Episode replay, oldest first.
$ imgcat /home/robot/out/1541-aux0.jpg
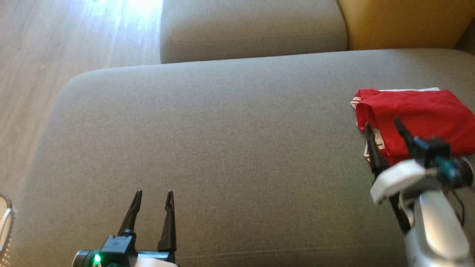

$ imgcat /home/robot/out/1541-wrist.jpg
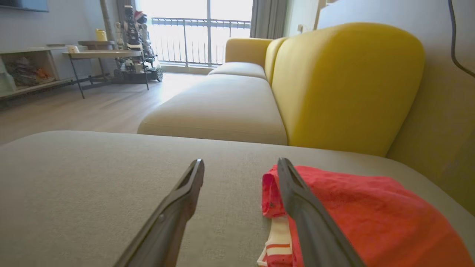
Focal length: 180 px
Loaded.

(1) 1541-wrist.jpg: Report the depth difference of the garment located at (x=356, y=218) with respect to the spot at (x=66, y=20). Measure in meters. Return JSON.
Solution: {"result_m": -2.074}
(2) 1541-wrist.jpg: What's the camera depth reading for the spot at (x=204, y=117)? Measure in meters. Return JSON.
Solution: {"result_m": 0.682}
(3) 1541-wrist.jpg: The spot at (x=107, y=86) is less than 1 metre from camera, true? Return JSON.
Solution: {"result": false}
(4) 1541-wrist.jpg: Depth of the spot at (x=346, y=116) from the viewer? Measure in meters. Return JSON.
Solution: {"result_m": 0.553}
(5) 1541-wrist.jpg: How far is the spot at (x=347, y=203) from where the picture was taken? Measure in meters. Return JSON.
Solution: {"result_m": 0.221}
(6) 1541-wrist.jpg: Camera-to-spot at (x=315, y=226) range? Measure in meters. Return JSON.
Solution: {"result_m": 0.067}
